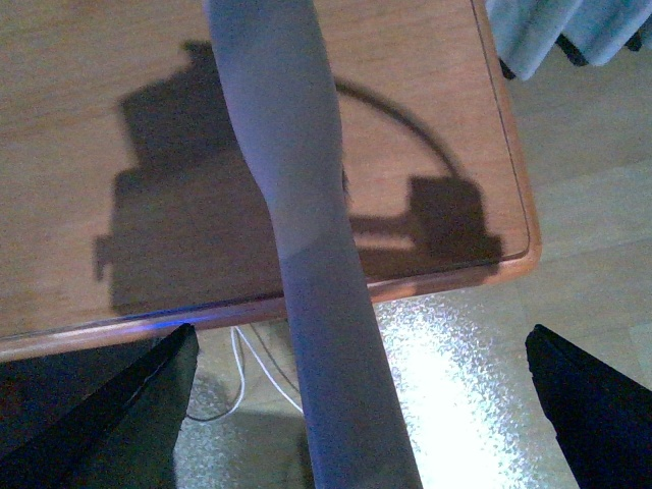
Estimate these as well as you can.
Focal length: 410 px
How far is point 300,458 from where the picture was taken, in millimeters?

Close to 668 millimeters.

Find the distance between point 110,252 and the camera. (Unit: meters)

About 0.196 meters.

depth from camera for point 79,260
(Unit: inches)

Somewhere near 7.7 inches.

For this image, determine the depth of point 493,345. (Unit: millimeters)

Its depth is about 663 millimeters.

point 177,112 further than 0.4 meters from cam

nope

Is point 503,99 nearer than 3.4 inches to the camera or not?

nope

